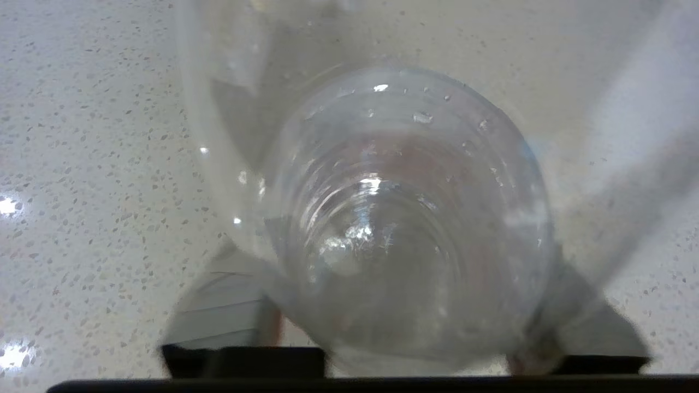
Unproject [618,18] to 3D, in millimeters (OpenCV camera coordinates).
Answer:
(168, -113, 219)

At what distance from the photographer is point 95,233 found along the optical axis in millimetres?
162

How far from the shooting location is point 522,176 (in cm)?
16.9

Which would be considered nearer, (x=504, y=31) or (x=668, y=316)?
(x=668, y=316)

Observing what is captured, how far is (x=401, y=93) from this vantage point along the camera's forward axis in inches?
7.12

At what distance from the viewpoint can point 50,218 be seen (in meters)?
0.165

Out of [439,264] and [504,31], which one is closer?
[439,264]

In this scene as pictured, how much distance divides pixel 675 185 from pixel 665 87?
0.209ft

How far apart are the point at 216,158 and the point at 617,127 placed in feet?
0.700

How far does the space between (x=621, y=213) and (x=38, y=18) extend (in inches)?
13.70

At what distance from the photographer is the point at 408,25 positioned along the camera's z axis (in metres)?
0.215

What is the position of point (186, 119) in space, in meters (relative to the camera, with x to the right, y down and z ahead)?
(-0.089, -0.042, 0.188)

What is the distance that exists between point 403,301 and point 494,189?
65mm

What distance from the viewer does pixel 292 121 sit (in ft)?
0.598

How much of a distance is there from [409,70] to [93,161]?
173 mm

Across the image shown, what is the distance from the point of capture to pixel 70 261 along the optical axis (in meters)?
0.157

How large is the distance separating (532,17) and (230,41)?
0.187 m

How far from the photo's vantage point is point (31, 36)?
0.685 feet

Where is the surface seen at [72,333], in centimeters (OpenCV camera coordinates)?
(-11.7, 5.7, 14.5)

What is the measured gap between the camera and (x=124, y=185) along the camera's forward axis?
17.2 centimetres
